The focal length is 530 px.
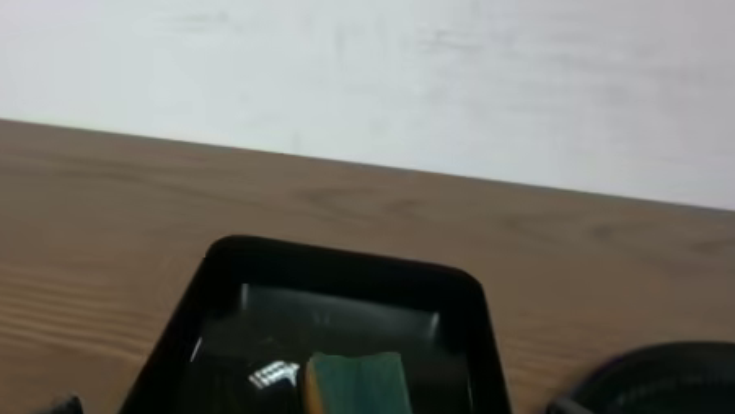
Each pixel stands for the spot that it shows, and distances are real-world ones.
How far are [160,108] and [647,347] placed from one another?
20.14 inches

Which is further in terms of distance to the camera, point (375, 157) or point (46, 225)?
point (375, 157)

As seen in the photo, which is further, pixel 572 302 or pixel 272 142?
pixel 272 142

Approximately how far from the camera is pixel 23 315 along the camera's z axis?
1.041 feet

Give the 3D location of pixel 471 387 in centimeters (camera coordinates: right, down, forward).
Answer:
(6.3, 11.0, 32.4)

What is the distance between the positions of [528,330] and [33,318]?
340mm

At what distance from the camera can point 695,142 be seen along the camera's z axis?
60.3 centimetres

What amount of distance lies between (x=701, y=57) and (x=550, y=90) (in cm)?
14.3

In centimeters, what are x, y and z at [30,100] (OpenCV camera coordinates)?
(-38.6, -12.3, 57.4)

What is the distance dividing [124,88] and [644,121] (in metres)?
0.56

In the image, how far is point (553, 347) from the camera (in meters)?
0.38

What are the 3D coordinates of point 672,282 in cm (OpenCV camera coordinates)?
(26.3, 6.7, 48.4)

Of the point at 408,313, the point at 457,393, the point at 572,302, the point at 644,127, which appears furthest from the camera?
the point at 644,127

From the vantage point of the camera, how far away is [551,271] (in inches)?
18.46

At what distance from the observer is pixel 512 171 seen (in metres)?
0.62

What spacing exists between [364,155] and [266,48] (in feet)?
0.52

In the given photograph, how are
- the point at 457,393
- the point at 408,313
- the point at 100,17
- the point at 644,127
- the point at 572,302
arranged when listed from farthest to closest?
the point at 644,127, the point at 100,17, the point at 572,302, the point at 408,313, the point at 457,393

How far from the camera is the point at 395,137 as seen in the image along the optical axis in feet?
1.96

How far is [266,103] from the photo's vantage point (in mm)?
578

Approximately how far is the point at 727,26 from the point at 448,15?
0.26 m

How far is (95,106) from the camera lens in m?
0.58

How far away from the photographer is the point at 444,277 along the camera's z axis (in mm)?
365

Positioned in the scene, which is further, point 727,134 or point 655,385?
point 727,134
